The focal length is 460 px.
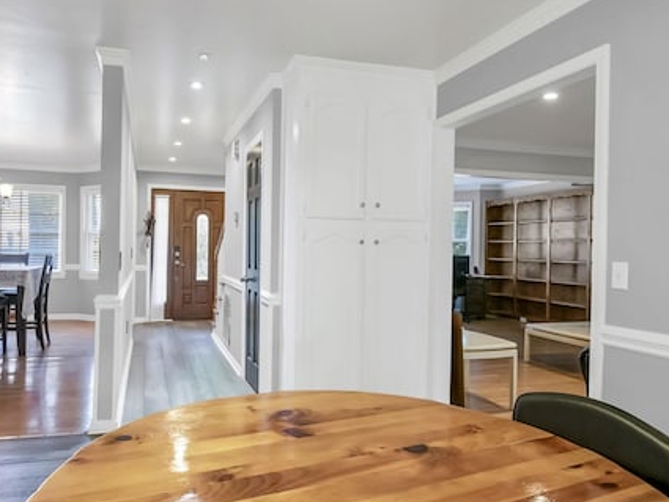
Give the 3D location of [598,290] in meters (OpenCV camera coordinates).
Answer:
(1.18, 0.18, 2.25)

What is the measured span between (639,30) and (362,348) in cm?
222

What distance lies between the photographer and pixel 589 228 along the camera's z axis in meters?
7.56

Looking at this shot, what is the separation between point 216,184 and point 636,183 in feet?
20.2

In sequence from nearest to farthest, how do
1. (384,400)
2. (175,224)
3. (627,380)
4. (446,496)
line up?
(446,496)
(384,400)
(627,380)
(175,224)

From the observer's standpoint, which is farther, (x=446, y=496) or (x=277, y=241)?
(x=277, y=241)

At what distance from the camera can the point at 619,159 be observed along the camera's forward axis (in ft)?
7.11

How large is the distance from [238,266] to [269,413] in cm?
359

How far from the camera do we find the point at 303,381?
3052 mm

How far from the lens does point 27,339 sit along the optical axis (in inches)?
213

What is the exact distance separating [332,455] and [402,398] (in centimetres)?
48

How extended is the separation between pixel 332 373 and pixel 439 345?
32.0 inches

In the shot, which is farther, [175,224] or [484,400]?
[175,224]

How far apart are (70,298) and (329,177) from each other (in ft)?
19.3

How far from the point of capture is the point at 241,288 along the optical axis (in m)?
4.44

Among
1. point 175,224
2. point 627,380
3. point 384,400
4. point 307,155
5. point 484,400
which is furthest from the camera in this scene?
point 175,224

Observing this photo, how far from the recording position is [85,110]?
4188 mm

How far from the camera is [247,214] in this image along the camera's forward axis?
432cm

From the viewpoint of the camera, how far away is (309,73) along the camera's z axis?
307cm

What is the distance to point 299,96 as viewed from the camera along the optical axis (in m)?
3.05

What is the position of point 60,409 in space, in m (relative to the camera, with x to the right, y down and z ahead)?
(-1.99, 1.16, 3.15)

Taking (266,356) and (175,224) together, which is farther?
(175,224)

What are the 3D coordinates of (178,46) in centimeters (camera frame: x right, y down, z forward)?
(-99, -129, 283)
